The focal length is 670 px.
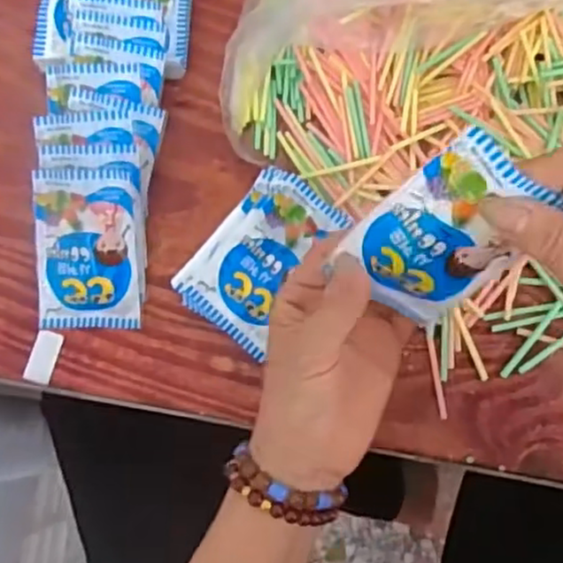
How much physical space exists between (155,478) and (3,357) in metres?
0.210

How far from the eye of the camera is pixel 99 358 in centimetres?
44.1

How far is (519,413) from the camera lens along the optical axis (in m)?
0.421

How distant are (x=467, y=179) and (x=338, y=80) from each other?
0.204 m

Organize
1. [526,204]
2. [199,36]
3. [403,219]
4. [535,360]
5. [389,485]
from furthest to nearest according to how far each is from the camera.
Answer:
[389,485]
[199,36]
[535,360]
[403,219]
[526,204]

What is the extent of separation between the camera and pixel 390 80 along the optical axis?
451mm

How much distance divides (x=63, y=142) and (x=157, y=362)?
15.6 cm

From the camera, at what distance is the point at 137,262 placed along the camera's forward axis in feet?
1.433

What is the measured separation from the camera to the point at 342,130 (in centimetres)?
44.7

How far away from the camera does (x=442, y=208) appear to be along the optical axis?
0.284 metres

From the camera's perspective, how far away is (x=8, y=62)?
47.9cm

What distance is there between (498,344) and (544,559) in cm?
21.8

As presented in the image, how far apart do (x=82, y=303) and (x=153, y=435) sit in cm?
20.6

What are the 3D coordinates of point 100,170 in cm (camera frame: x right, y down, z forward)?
(-11.6, -7.2, 42.5)

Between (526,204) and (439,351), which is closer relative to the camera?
(526,204)

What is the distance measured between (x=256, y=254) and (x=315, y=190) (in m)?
0.061

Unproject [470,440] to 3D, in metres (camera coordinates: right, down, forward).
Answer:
(0.117, 0.097, 0.421)

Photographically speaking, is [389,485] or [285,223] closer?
[285,223]

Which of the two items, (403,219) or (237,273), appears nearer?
(403,219)

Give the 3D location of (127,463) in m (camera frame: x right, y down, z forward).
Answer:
(-0.132, 0.155, 0.598)

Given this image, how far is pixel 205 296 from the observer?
42.2 centimetres

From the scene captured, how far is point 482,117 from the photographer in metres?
0.444

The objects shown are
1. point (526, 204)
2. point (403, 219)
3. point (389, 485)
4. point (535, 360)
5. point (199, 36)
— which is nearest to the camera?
point (526, 204)
